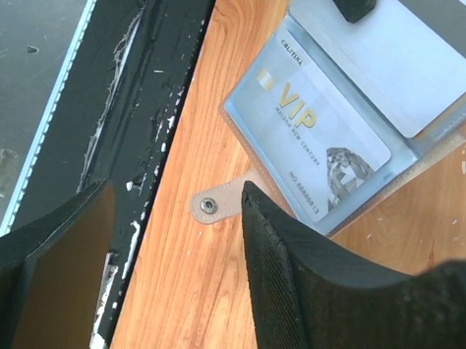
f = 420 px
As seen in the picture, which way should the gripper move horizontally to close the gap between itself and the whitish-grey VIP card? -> right
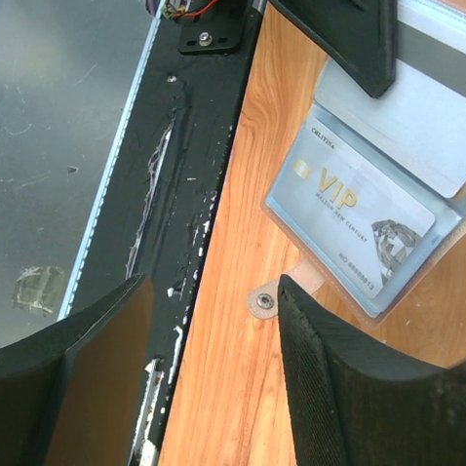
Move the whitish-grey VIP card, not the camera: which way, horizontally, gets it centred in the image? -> left
